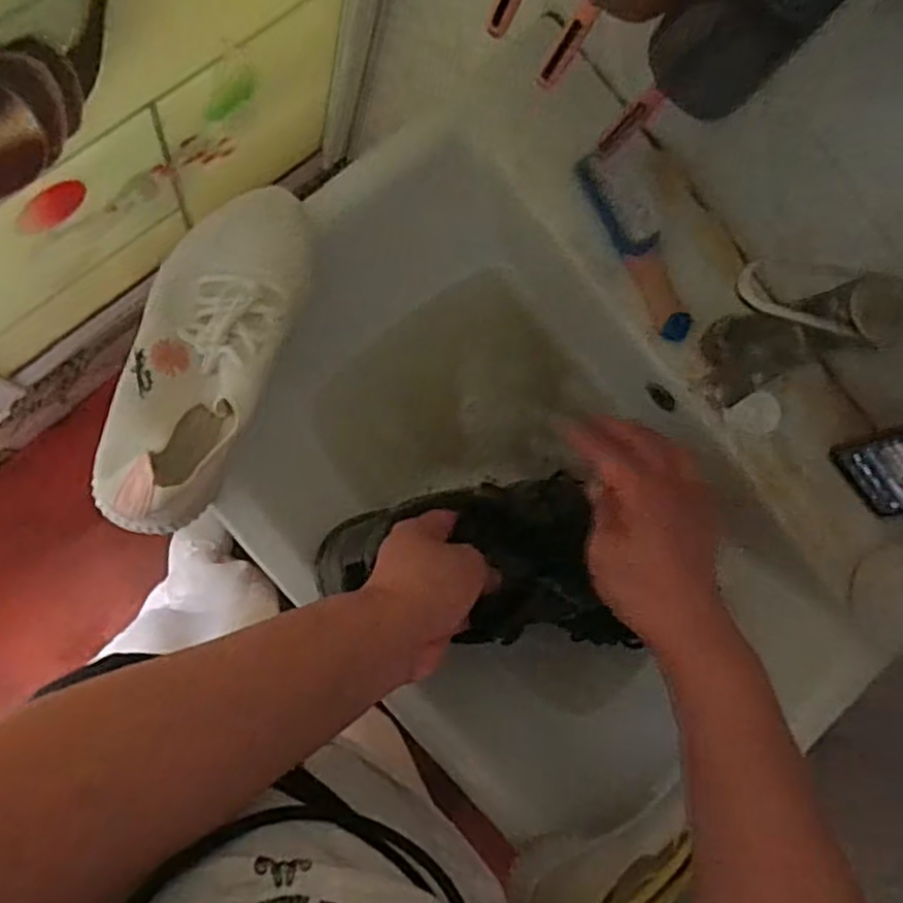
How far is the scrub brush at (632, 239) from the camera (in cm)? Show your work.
Edges: (587, 154), (685, 339)
Real size across the line of sight ≈ 16.7 cm
Size in pixels = √((685 - 587)² + (339 - 154)²) = 209 px
Focal length ≈ 720 px
Distance = focal length × real size / size in pixels = 720 × 16.7 / 209 = 57.5 cm
